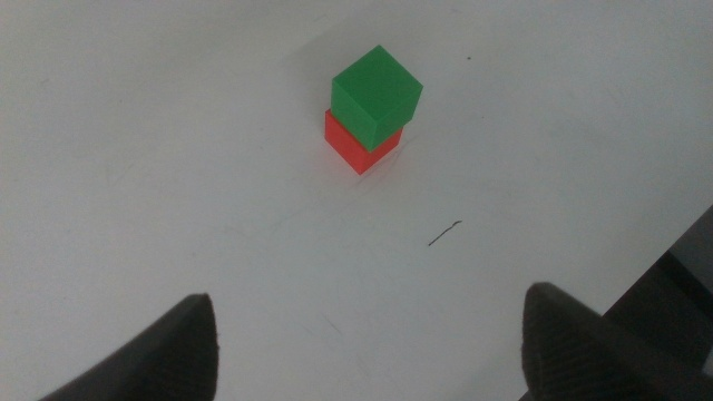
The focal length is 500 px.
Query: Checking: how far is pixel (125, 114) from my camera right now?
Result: 471 mm
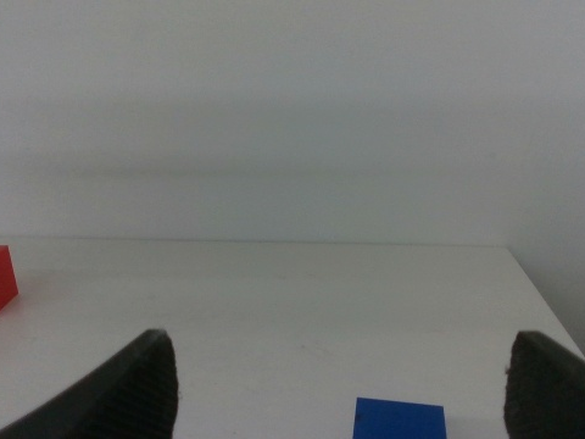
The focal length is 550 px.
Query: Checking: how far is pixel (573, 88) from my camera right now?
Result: 585 mm
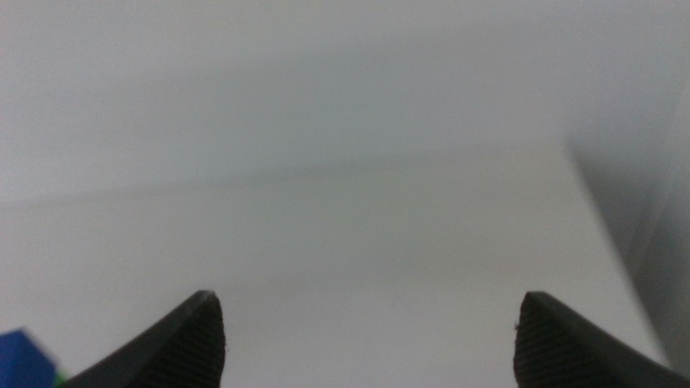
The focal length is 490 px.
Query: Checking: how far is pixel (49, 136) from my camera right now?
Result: 657 mm
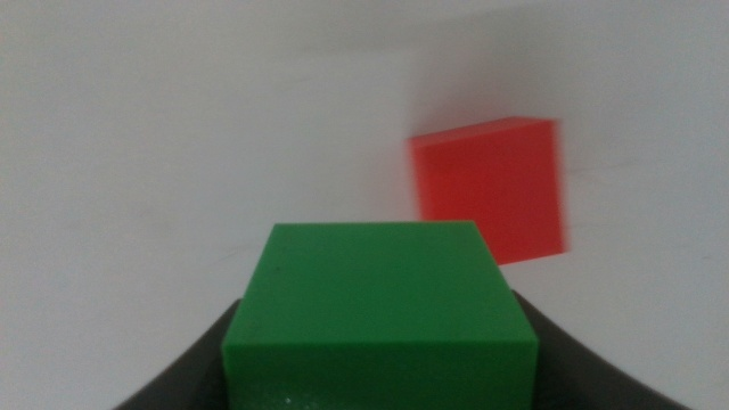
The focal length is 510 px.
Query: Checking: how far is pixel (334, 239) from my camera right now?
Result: 138 mm
